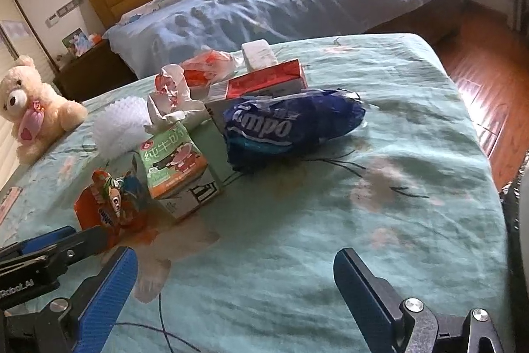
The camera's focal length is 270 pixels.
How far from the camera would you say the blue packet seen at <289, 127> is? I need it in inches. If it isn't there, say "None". 6.8 in
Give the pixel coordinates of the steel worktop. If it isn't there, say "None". None
